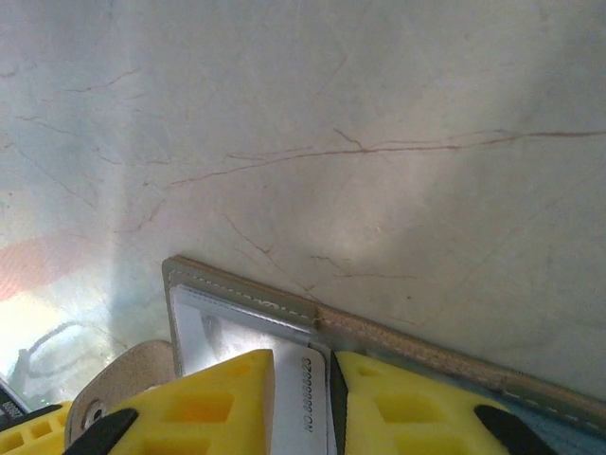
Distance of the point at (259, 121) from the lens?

About 0.087 m

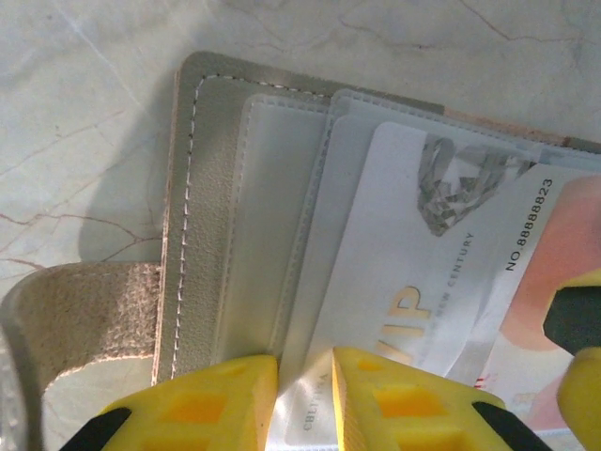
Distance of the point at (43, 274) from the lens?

About 0.069 m

